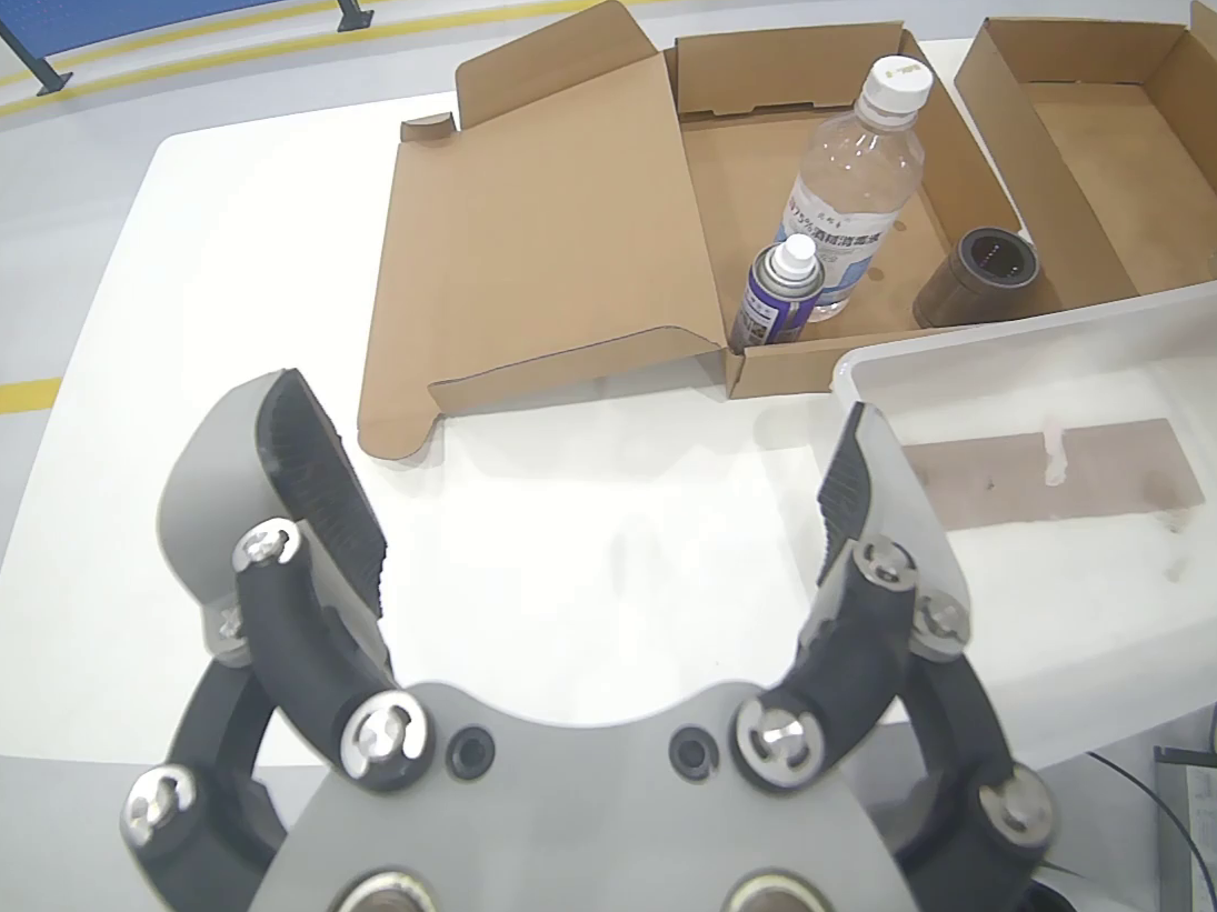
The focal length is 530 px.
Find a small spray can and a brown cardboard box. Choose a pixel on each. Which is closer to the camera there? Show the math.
Small spray can: at (787, 274), depth ≈ 30.3 cm
Brown cardboard box: at (1143, 148), depth ≈ 45.4 cm
Comparison: 30.3 < 45.4
Answer: small spray can
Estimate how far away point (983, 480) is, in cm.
34.1
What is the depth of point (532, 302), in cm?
39.6
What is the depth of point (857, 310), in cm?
40.5
